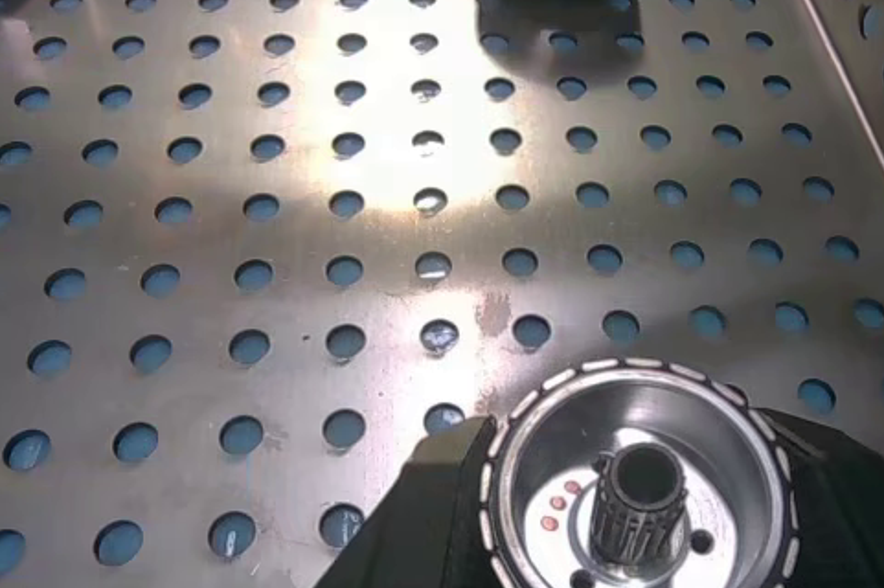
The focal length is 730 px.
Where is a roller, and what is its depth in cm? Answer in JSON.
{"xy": [634, 535], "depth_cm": 8.5}
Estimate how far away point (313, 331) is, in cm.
11.9
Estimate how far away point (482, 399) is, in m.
0.114
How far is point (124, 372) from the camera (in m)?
0.113
